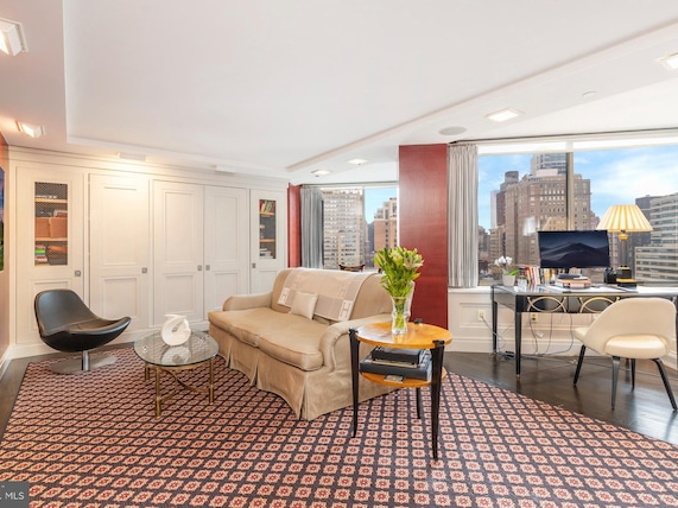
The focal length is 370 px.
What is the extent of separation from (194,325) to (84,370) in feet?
5.63

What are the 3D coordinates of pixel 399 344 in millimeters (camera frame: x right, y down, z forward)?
(356, 539, 2228)

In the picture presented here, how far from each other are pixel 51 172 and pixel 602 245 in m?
6.00

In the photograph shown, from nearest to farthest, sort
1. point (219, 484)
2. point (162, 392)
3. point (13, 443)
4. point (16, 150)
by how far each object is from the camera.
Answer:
1. point (219, 484)
2. point (13, 443)
3. point (162, 392)
4. point (16, 150)

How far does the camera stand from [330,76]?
104 inches

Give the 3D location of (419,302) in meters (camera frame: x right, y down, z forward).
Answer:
(0.88, 0.53, 4.15)

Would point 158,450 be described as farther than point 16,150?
No

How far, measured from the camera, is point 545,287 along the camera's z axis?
12.2 ft

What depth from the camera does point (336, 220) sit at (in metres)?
6.90

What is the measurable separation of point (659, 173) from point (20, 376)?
6.90 meters

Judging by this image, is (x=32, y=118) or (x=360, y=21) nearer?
(x=360, y=21)

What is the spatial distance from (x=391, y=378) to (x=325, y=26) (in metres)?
2.08

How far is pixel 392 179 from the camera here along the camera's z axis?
654cm

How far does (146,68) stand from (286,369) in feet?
7.57

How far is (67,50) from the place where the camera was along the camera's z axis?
86.3 inches

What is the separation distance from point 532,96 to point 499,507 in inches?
108

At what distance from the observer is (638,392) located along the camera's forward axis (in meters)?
3.14

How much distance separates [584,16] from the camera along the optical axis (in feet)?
6.63

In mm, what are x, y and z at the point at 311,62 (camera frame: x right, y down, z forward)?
(-182, -1256, 2441)

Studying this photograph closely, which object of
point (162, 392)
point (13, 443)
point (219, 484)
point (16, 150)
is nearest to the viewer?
point (219, 484)

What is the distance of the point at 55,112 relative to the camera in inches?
116

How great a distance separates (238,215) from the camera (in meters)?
5.67
